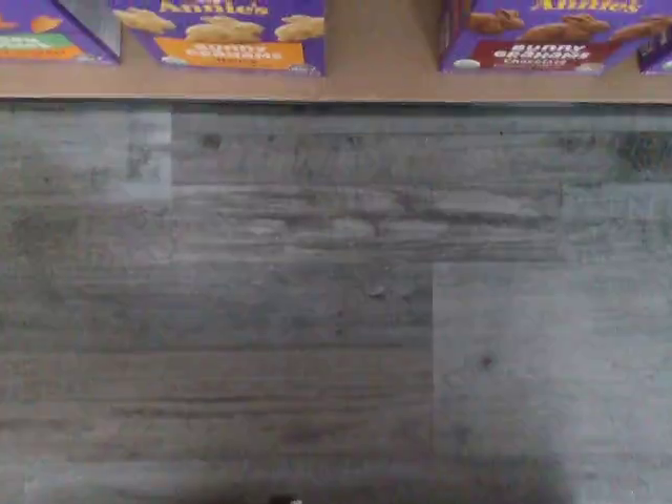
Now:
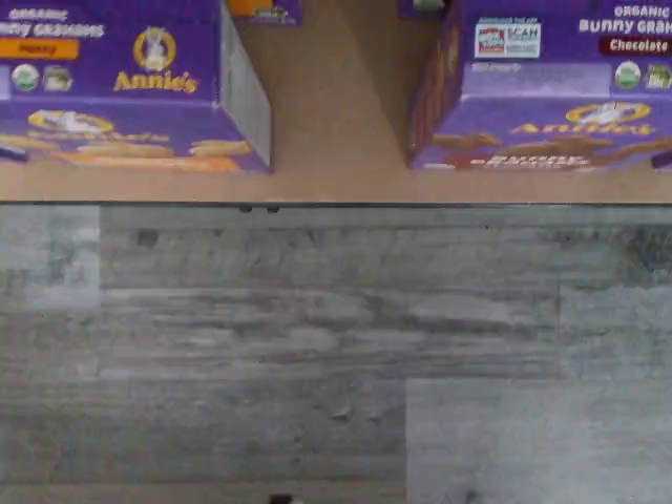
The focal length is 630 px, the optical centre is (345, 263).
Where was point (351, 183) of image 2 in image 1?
[391, 84]
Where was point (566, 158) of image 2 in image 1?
[571, 47]
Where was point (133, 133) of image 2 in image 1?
[242, 4]
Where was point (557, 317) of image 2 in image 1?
[559, 210]
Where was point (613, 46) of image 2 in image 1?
out of view
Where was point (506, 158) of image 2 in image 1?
[524, 47]
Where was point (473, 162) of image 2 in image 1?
[496, 54]
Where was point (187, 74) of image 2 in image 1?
out of view
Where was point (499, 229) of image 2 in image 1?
[511, 135]
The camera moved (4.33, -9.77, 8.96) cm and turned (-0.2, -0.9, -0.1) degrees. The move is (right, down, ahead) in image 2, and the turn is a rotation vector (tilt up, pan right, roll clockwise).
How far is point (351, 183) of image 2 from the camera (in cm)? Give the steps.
In image 1: (391, 84)
Lens distortion: small
Without the rotation = (391, 84) rotated by (0.2, 0.9, 0.1) degrees = (401, 81)
Disparity in y = 81 − 183 = -102 px
Pixels from centre = 81 − 263 = -182 px
Depth = (focal length × move down − pixels from centre × move ahead) / disparity = (630 × (-9.77) − (-182) × 8.96) / (-102) = (-6155.1 − (-1630.72)) / (-102) = -4524.38 / (-102) = 44.4 cm
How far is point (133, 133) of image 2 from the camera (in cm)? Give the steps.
In image 1: (242, 4)
Lens distortion: small
Without the rotation = (242, 4) rotated by (0.2, 0.9, 0.1) degrees = (252, 2)
Disparity in y = 2 − 133 = -131 px
Pixels from centre = 2 − 263 = -261 px
Depth = (focal length × move down − pixels from centre × move ahead) / disparity = (630 × (-9.77) − (-261) × 8.96) / (-131) = (-6155.1 − (-2338.56)) / (-131) = -3816.54 / (-131) = 29.1 cm
